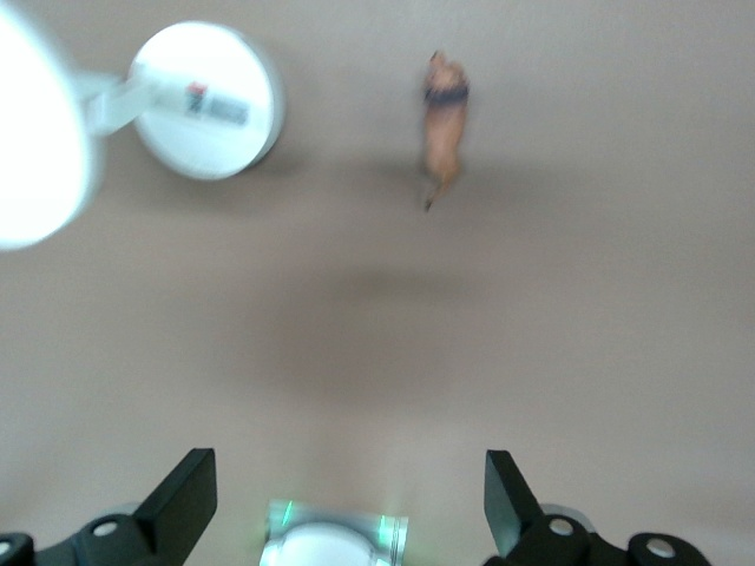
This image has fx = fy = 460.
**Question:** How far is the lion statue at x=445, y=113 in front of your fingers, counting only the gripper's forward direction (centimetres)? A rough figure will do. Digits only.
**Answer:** 19

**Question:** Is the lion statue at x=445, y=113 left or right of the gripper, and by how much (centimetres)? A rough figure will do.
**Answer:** right: 6

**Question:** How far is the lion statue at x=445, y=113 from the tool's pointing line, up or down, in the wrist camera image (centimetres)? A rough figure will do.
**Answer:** up: 18

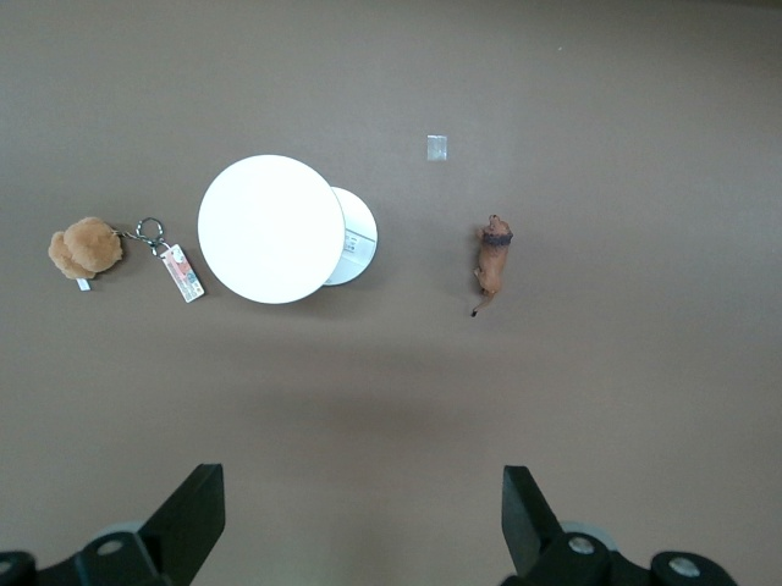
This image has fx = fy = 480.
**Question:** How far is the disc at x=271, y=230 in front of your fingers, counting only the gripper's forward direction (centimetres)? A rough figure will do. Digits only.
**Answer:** 22

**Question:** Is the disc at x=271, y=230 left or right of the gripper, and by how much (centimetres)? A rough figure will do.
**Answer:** left: 9

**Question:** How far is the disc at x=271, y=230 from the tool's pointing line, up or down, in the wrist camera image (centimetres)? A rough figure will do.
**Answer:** up: 10

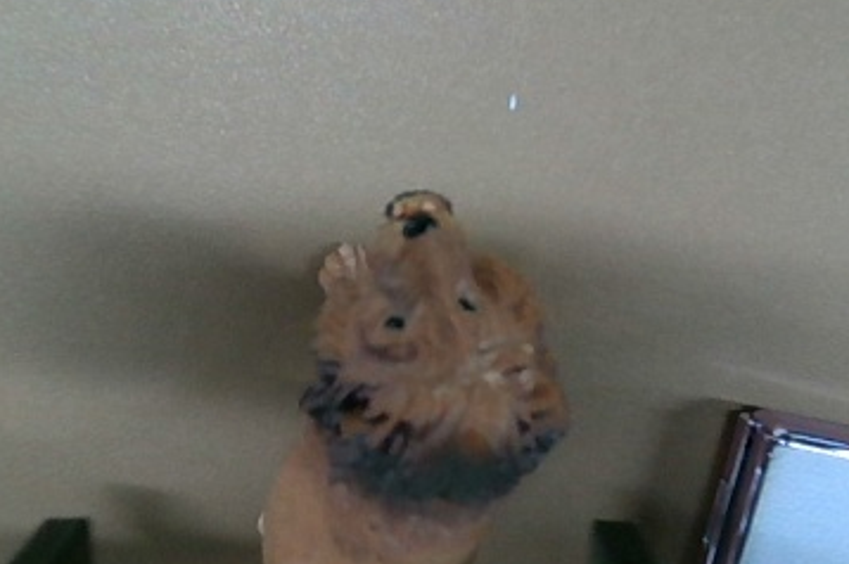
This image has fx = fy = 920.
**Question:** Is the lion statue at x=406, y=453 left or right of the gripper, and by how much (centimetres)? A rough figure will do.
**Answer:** right: 1

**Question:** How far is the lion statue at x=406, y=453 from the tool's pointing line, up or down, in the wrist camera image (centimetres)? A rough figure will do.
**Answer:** up: 4

